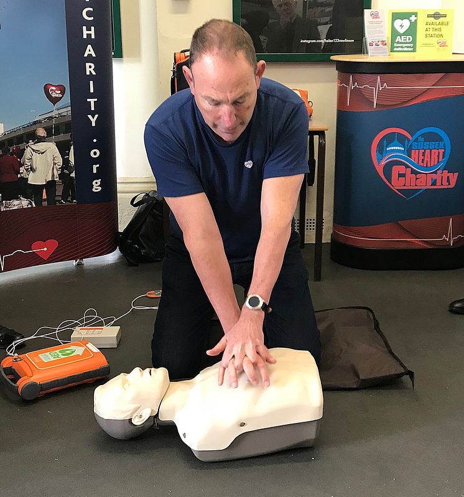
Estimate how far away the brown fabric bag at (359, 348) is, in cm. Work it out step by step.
Endpoints: (319, 371), (413, 371)
Physical span ≈ 30.1 cm
Apparent span = 413 - 319 = 94 px
Focal length ≈ 670 px
Depth = focal length * physical span / apparent span = 670 * 30.1 / 94 = 214.5 cm
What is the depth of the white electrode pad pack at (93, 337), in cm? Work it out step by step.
Endpoints: (70, 338), (120, 337)
Physical span ≈ 17.7 cm
Apparent span = sqrt((120 - 70)^2 + (338 - 337)^2) = 50 px
Depth = focal length * physical span / apparent span = 670 * 17.7 / 50 = 237.2 cm
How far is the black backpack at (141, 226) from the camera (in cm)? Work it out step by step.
Endpoints: (141, 192), (140, 264)
Physical span ≈ 34.4 cm
Apparent span = sqrt((141 - 140)^2 + (264 - 192)^2) = 72 px
Depth = focal length * physical span / apparent span = 670 * 34.4 / 72 = 320.1 cm
